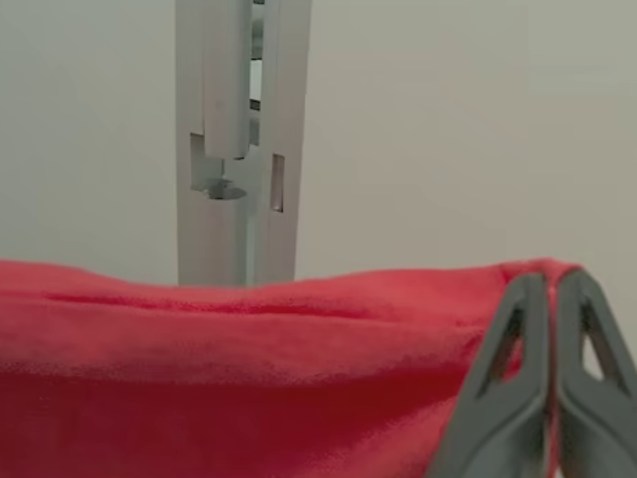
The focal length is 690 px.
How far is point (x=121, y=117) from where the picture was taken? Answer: 467mm
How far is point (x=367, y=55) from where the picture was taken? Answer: 385mm
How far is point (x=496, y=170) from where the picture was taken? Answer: 366mm
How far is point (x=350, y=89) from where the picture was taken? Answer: 395mm
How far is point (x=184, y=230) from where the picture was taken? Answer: 473mm
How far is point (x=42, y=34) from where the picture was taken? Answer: 475mm
